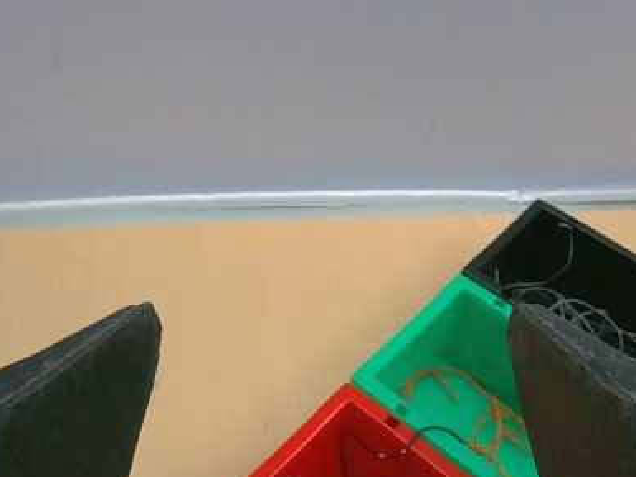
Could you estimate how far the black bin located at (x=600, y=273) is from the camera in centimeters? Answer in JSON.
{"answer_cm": 47.8}
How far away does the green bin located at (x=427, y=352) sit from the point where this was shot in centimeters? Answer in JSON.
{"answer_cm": 42.6}
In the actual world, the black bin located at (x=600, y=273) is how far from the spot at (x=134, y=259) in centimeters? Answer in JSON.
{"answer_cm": 36.0}
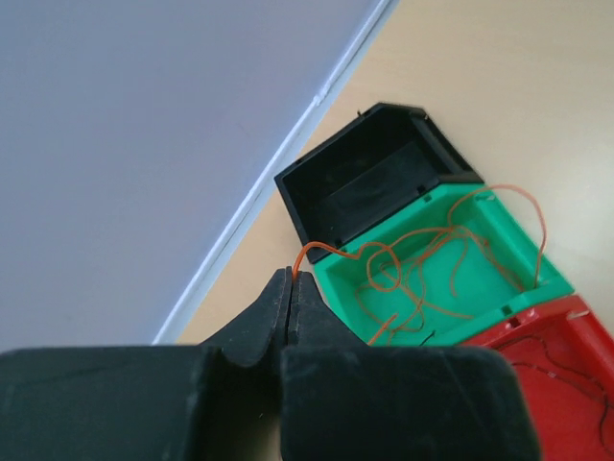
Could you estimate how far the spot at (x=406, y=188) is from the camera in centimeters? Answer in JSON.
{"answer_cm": 42.1}
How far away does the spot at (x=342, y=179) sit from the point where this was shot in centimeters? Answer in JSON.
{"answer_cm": 44.8}
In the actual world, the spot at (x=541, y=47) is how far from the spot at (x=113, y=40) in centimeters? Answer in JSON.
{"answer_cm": 44.0}
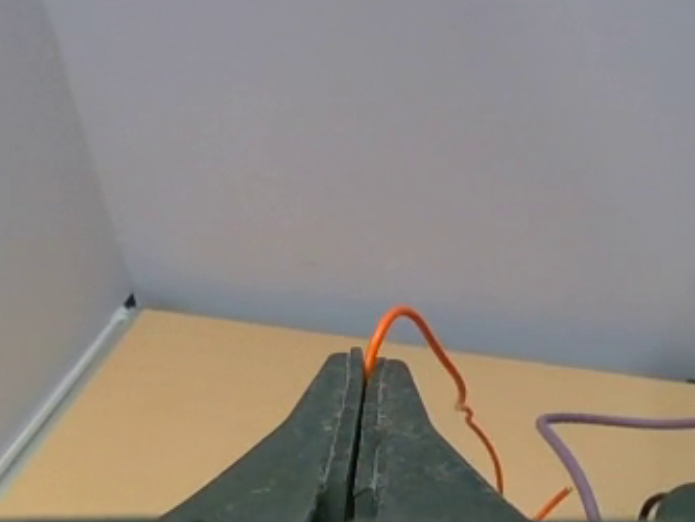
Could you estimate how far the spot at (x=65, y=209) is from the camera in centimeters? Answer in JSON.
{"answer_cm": 96.0}
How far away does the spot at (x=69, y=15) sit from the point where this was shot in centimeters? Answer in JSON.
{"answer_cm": 88.2}
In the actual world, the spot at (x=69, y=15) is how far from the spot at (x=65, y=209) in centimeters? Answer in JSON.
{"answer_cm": 21.6}
